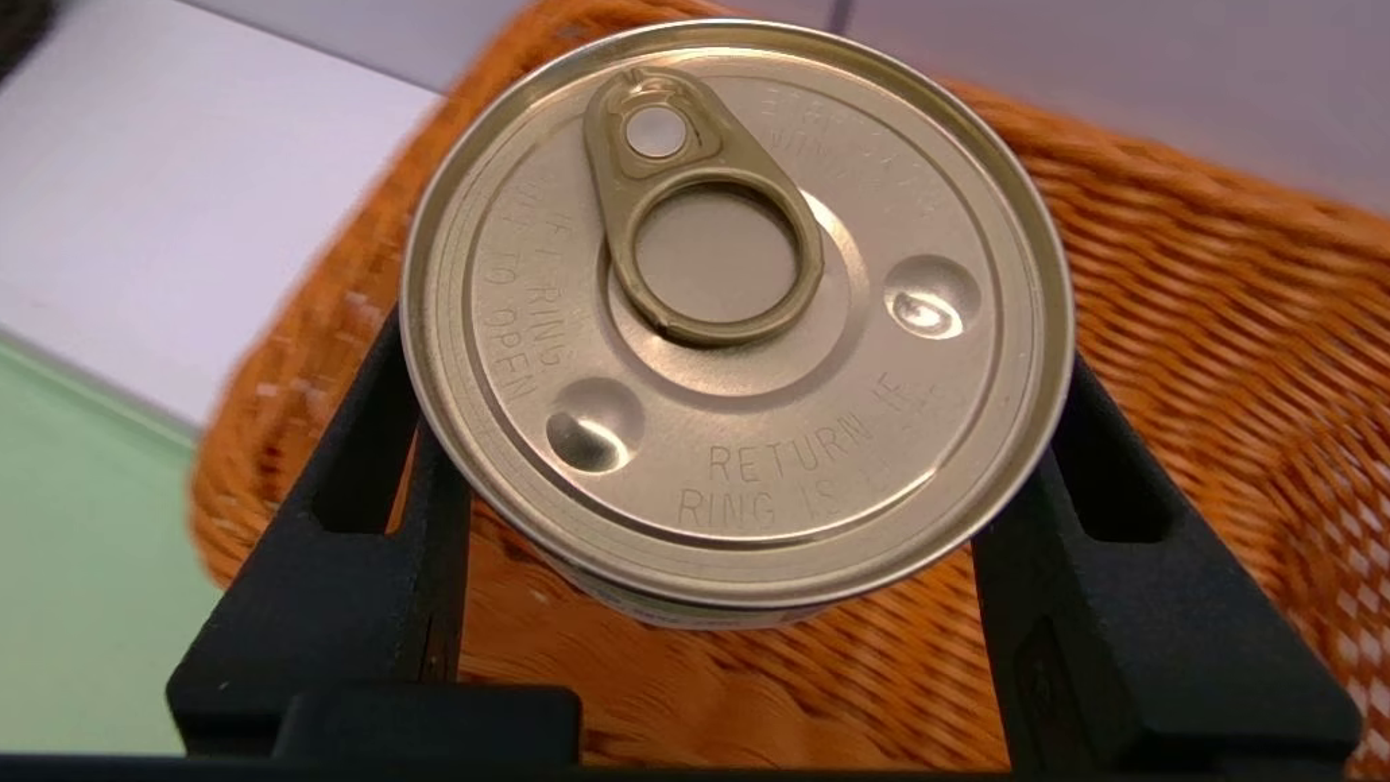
For the small tin can, the width is 7 cm.
The image puts the small tin can at a depth of 9 cm.
The vector from the orange basket near column 1277, row 312 to the small tin can near column 738, row 281 has a length of 22 cm.
The distance from the camera to the orange basket is 24 cm.
